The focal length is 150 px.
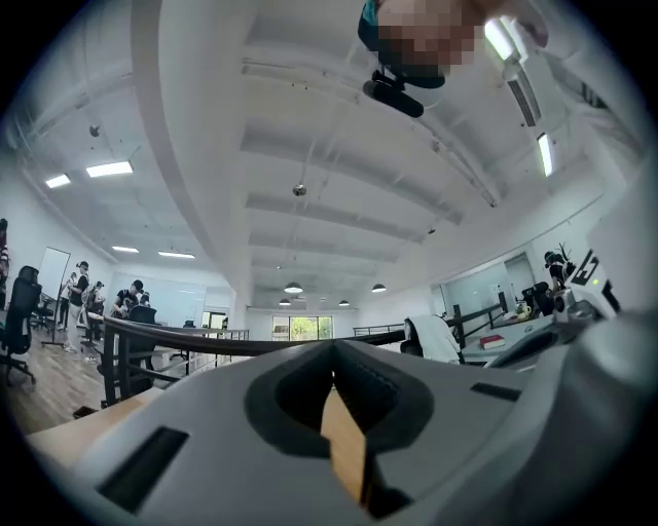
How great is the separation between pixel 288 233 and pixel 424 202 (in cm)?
356.3

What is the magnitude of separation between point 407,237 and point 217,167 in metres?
4.868

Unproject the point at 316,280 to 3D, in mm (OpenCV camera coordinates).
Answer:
(-505, 693, 6021)

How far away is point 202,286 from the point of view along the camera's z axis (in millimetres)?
4118

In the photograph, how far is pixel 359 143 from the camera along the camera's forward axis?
203.4 centimetres

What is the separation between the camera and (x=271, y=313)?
17.488 ft

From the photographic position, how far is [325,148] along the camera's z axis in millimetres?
2125

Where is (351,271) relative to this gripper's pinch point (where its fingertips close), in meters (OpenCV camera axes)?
(0.835, 0.267, 5.743)

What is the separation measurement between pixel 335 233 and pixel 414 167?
2.569 metres

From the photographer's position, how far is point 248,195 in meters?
2.999

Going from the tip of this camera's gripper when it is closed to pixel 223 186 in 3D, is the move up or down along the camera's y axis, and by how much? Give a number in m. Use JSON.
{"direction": "up", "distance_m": 1.145}

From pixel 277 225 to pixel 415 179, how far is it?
3399mm

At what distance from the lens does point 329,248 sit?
4814mm

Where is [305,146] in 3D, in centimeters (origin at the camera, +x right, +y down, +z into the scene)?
(-36.7, -186.1, 210.0)

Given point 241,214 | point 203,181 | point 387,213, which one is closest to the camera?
point 203,181

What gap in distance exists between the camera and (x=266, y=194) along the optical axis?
304.4 centimetres

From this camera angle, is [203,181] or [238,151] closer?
[203,181]

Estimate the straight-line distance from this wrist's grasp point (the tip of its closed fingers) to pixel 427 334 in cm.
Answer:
98.8

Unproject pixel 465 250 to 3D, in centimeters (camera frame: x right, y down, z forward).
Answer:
(380.8, -37.1, 350.5)

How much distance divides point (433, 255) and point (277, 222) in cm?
473.9

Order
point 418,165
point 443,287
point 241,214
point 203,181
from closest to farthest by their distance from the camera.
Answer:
1. point 203,181
2. point 418,165
3. point 241,214
4. point 443,287

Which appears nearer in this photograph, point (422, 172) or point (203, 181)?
point (203, 181)

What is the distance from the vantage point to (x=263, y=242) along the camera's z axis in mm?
4253

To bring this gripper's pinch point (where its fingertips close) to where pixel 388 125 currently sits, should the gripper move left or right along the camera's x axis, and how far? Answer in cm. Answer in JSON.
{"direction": "right", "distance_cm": 84.3}

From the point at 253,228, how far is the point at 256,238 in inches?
15.07

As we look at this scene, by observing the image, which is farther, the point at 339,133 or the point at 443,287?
the point at 443,287

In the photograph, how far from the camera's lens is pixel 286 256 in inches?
196.34
